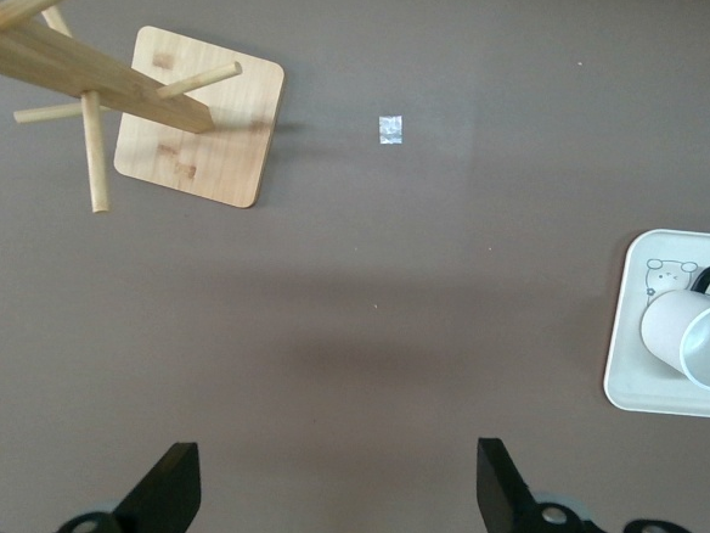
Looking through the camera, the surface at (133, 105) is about 36 cm away.
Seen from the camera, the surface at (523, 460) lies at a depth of 58 cm.
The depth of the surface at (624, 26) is 49 cm.
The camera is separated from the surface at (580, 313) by 54 cm.
